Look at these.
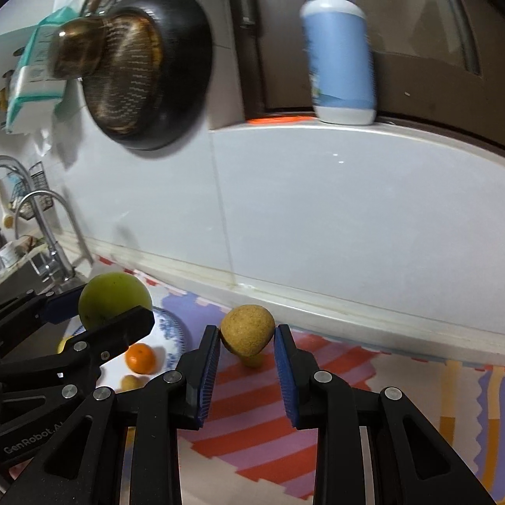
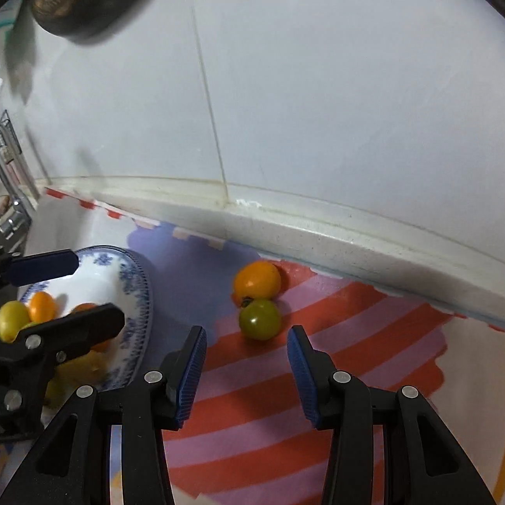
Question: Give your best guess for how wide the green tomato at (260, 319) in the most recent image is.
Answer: 1.1 in

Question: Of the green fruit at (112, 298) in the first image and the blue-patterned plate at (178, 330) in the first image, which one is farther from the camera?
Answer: The blue-patterned plate

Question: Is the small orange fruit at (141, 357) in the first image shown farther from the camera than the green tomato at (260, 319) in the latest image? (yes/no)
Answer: Yes

